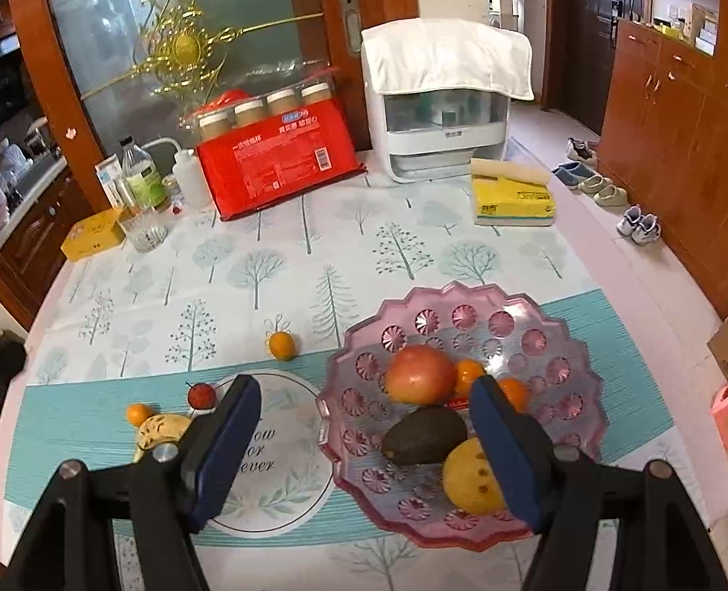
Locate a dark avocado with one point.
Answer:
(425, 436)

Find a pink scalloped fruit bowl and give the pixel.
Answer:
[557, 345]

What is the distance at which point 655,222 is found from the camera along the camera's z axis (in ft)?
4.50

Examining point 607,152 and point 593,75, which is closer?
point 607,152

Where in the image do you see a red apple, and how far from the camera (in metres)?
[420,374], 0.325 metres

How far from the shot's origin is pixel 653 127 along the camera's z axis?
4.183ft

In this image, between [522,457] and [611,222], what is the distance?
203.8 centimetres

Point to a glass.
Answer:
(147, 228)

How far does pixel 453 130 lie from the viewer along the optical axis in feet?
1.83

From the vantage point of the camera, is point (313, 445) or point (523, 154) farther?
point (523, 154)

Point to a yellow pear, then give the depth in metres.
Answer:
(472,480), 0.240 metres

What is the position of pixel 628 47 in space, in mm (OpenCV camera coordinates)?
(1459, -1349, 1186)

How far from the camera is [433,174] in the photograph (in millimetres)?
645

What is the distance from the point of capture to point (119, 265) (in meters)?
0.60

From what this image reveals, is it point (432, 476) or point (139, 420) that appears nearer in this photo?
point (432, 476)

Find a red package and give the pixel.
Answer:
[282,164]

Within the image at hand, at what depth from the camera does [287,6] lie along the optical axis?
54.2 cm

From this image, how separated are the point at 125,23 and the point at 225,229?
55.0 centimetres

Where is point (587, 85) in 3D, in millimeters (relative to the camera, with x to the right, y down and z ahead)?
(1877, -1744, 2184)

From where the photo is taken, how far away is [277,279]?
0.52m

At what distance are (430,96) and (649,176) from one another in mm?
1754

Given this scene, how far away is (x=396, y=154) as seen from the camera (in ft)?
1.93

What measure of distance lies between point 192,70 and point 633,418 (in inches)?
37.73
